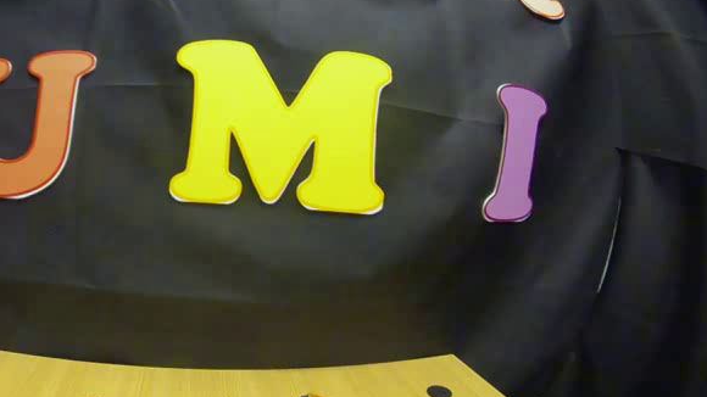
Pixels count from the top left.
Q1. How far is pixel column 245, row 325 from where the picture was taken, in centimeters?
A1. 63.0

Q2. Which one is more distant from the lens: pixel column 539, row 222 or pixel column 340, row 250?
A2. pixel column 539, row 222

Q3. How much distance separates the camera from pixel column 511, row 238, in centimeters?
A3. 80.0

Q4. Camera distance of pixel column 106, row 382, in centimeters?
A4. 46.2

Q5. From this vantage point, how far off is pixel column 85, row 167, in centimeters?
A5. 51.0

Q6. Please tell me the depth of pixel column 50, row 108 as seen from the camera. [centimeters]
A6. 48.2

